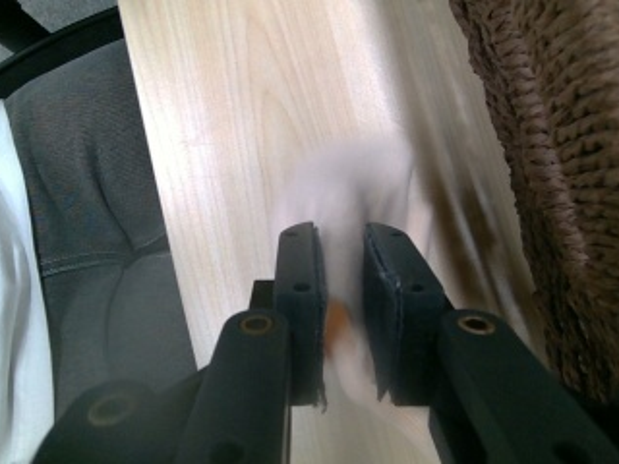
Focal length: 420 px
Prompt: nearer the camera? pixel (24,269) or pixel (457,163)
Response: pixel (457,163)

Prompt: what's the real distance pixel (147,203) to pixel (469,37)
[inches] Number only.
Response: 10.5

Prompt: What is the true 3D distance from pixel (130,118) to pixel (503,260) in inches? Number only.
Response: 11.2

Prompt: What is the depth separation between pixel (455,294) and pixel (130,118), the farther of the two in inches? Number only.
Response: 5.8

